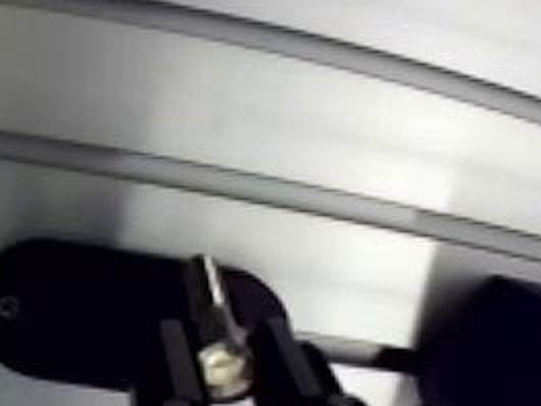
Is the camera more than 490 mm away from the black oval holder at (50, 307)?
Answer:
No
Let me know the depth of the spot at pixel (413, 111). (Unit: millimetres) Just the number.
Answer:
270
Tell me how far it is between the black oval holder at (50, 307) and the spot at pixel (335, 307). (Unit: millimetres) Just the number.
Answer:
99
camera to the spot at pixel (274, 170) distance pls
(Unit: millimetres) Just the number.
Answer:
260
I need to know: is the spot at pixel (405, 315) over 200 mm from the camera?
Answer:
Yes
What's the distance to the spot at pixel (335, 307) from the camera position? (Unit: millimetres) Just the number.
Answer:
272
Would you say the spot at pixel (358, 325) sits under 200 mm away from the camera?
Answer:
No
